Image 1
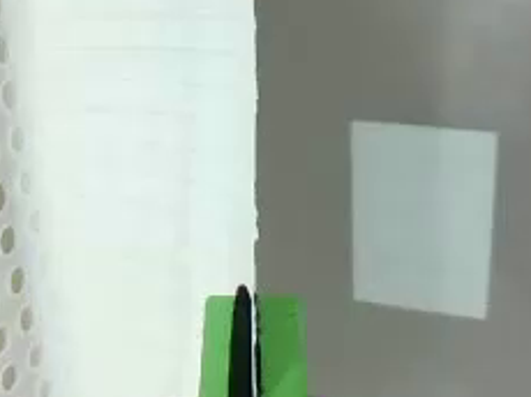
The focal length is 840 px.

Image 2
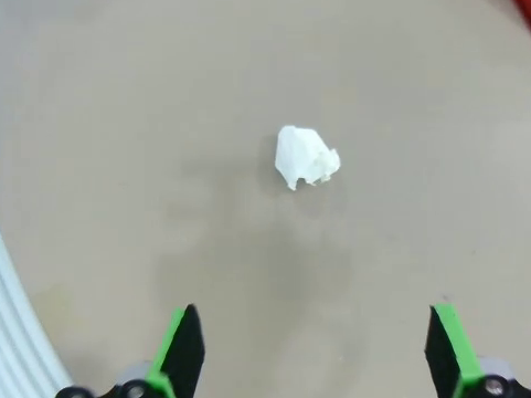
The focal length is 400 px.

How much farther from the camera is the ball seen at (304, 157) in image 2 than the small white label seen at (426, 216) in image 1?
10 cm.
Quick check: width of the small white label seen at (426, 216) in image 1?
Approx. 4 cm.
